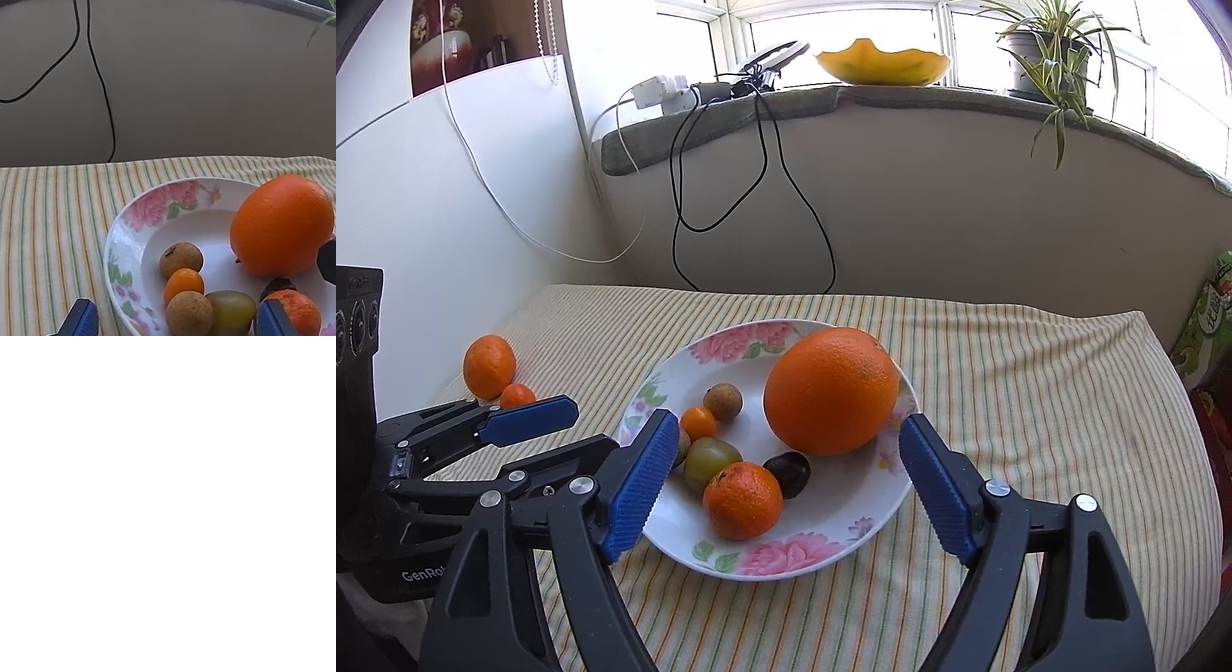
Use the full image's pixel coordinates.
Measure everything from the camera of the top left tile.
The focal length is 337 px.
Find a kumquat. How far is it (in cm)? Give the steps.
Pixel: (183, 286)
Opposite edges: (164, 289), (202, 278)
Size in pixels = √((202 - 164)² + (289 - 278)²) = 40 px
Actual size ≈ 2.3 cm
Depth = focal length × actual size / size in pixels = 337 × 2.3 / 40 = 19.4 cm
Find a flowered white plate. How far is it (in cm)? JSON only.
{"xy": [125, 249], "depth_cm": 20.3}
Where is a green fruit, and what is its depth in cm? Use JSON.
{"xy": [230, 316], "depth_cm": 17.6}
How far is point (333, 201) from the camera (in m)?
0.332
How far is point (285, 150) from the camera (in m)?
0.621
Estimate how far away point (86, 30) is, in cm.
37.6
